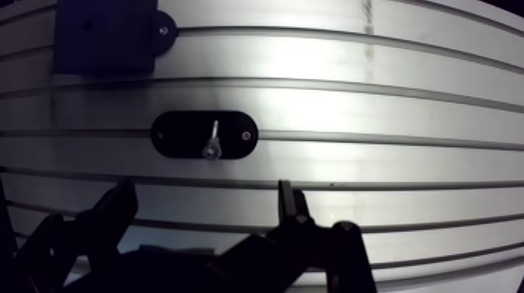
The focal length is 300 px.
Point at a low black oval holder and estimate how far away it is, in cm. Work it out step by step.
Pixel: (182, 127)
Edges: (150, 135), (258, 135)
Span in the image = 258 - 150 = 108 px
Real span ≈ 10.4 cm
Depth = focal length * real span / span in the image = 300 * 10.4 / 108 = 28.9 cm
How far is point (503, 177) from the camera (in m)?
0.290
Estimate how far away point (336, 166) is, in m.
0.291
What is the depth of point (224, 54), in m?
0.270
